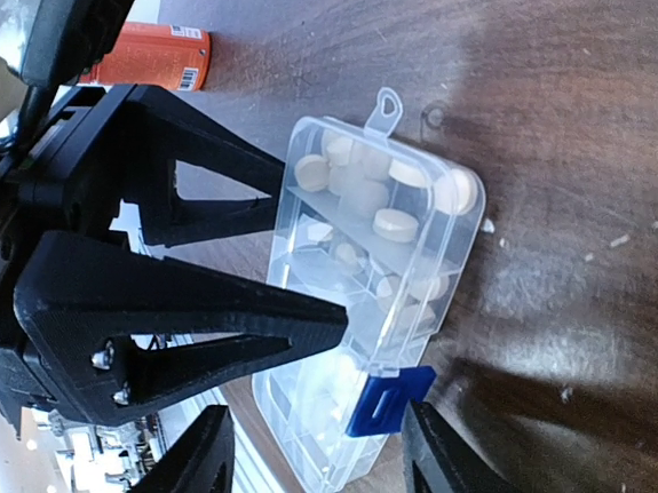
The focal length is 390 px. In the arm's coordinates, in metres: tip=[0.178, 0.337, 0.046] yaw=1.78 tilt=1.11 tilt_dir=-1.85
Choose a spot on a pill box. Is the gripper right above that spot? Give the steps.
Pill box: pixel (390, 264)
Going straight down, the gripper lands at: (347, 414)
Offset right in the image ≈ 0.007 m
Offset up in the image ≈ 0.041 m
Image right, in the arm's axes = (cos(yaw), sin(yaw)) = (cos(1.78), sin(1.78)) = (-0.208, 0.978)
Image up, in the arm's axes = (-sin(yaw), cos(yaw)) = (-0.978, -0.208)
Move = offset right · image right + offset up · image up = 0.007 · (-0.208, 0.978) + 0.041 · (-0.978, -0.208) = (-0.042, -0.002) m
Goal = tip + move = (0.178, 0.337) + (-0.042, -0.002) = (0.136, 0.335) m
Length of the move = √((-0.042)² + (-0.002)²) = 0.042 m
Lined up (within 0.02 m)? 0.042 ≥ 0.02, so no
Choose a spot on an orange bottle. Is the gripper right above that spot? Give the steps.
Orange bottle: pixel (169, 57)
Going straight down, the gripper lands at: (347, 414)
Offset right in the image ≈ -0.196 m
Offset up in the image ≈ 0.179 m
Image right, in the arm's axes = (cos(yaw), sin(yaw)) = (cos(1.78), sin(1.78)) = (-0.208, 0.978)
Image up, in the arm's axes = (-sin(yaw), cos(yaw)) = (-0.978, -0.208)
Move = offset right · image right + offset up · image up = -0.196 · (-0.208, 0.978) + 0.179 · (-0.978, -0.208) = (-0.134, -0.229) m
Goal = tip + move = (0.178, 0.337) + (-0.134, -0.229) = (0.044, 0.108) m
Length of the move = √((-0.134)² + (-0.229)²) = 0.265 m
Lined up (within 0.02 m)? 0.265 ≥ 0.02, so no
